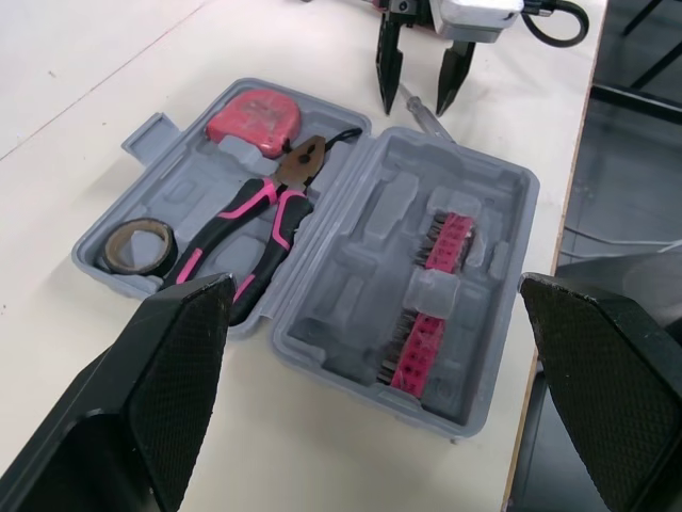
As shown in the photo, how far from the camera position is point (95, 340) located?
0.233 meters

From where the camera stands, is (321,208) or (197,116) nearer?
(321,208)

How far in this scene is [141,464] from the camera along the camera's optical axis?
0.195ft

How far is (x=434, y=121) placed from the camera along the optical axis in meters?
0.348

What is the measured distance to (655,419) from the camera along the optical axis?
60 millimetres

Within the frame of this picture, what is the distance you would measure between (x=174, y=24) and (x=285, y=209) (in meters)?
0.283

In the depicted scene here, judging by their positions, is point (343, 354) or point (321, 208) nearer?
point (343, 354)

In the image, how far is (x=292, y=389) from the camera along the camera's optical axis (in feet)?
0.731

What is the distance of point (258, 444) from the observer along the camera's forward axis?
20.8 cm

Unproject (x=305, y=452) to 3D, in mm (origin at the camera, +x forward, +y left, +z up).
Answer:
(207, 18, -98)

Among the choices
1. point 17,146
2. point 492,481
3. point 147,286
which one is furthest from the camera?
point 17,146

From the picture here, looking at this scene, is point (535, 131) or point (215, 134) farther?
point (535, 131)

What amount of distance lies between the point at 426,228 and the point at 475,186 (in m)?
0.057

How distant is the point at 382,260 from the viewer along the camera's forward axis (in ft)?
0.863

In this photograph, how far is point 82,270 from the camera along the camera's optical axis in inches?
9.45

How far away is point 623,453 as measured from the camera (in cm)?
6.6

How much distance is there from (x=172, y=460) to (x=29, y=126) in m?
0.367

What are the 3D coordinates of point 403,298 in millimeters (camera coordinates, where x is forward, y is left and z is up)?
(249, -36, -25)

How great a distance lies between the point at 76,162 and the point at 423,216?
256 millimetres

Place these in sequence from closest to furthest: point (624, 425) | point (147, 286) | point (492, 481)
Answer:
point (624, 425), point (492, 481), point (147, 286)

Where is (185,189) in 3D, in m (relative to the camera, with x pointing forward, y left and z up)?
(0.286, 0.106, 0.045)

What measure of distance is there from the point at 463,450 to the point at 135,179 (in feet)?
0.833

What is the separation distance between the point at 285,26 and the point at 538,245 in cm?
32.5
